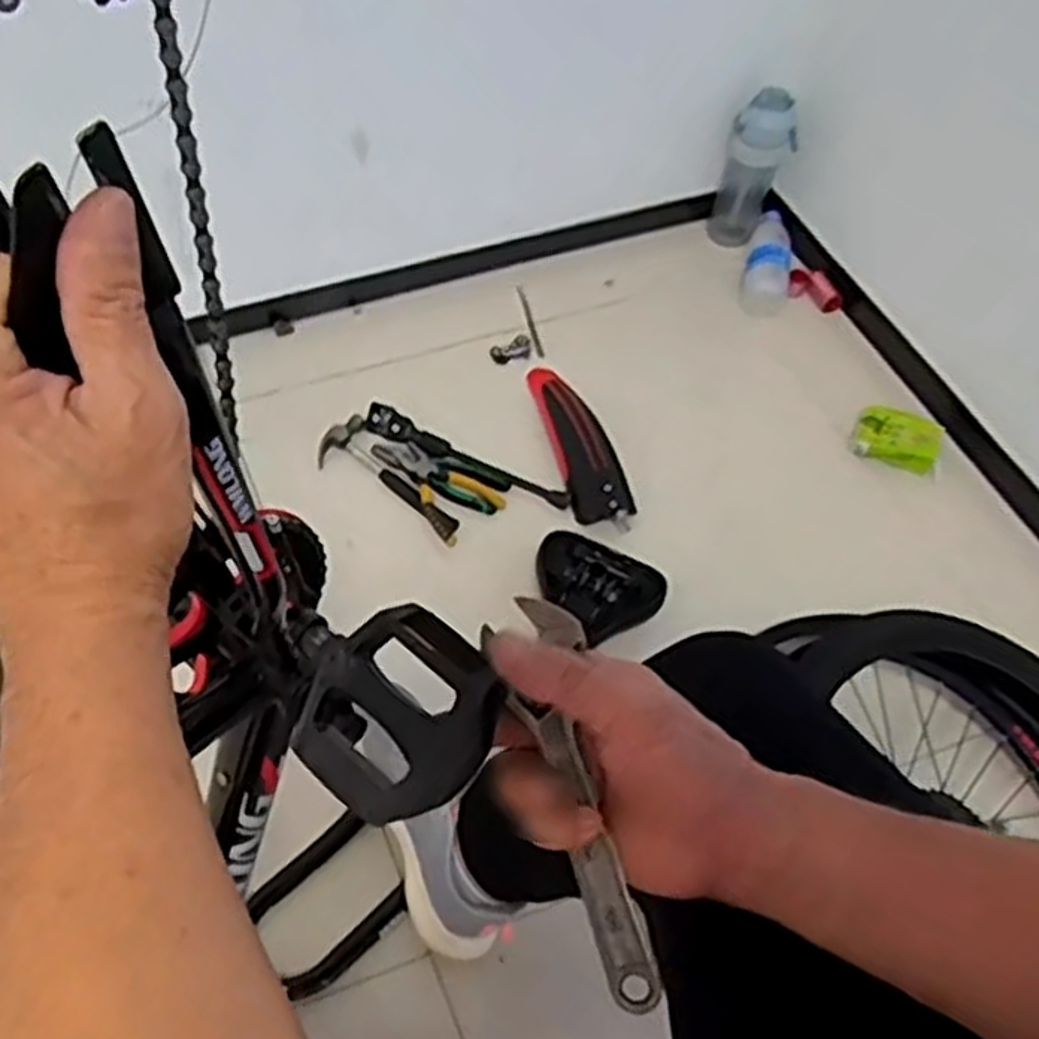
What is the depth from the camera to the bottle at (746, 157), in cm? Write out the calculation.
Opposite edges: (781, 87), (725, 248)
Physical span parallel to the image plane ≈ 26.6 cm
Apparent span = √((781 − 725)² + (248 − 87)²) = 170 px
Focal length ≈ 990 px
Depth = focal length × physical span ÷ apparent span = 990 × 26.6 ÷ 170 = 154.9 cm
